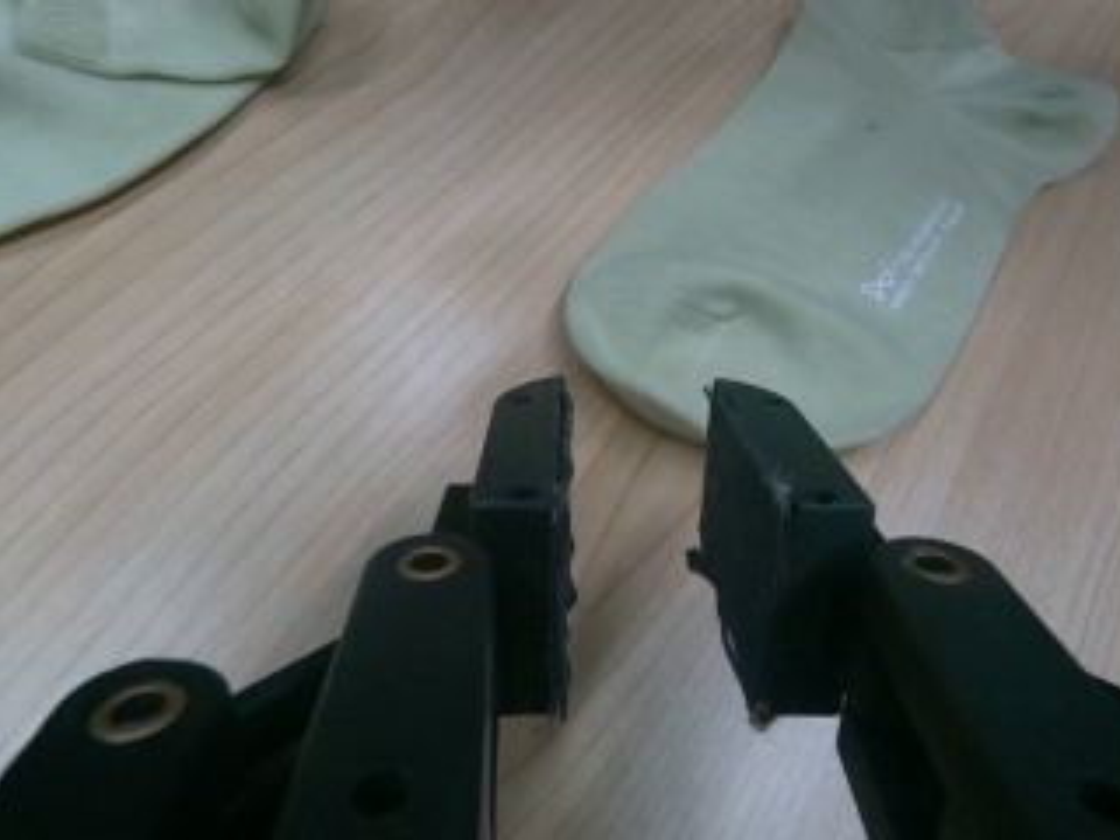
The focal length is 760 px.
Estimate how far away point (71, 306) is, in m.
0.15
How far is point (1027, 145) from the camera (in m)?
0.21
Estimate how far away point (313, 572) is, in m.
0.13
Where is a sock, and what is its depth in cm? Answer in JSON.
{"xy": [792, 274], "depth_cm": 17.4}
